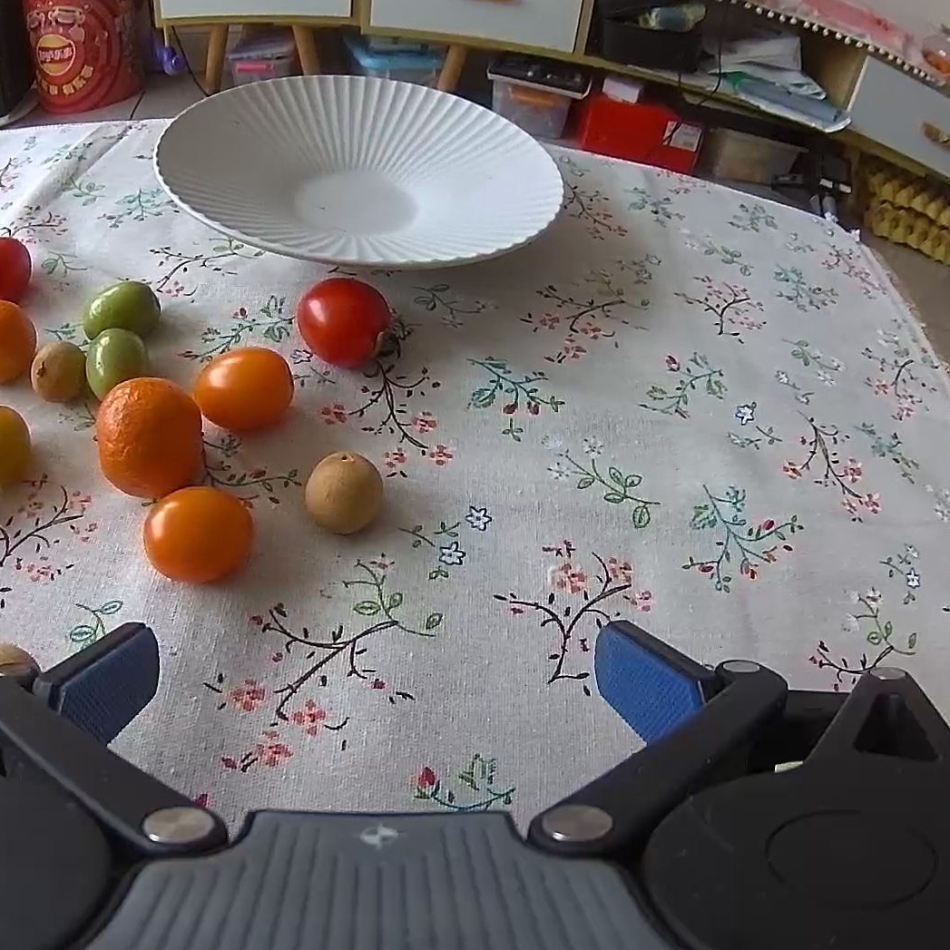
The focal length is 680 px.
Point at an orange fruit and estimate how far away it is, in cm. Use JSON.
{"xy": [147, 421], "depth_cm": 20.8}
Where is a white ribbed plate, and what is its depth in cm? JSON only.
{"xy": [359, 171], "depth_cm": 35.9}
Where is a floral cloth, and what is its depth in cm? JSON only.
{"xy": [687, 416], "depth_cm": 27.0}
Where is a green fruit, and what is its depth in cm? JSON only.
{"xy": [127, 306], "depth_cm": 26.8}
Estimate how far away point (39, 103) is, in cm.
118.3
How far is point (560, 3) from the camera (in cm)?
89.3
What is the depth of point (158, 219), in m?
0.347
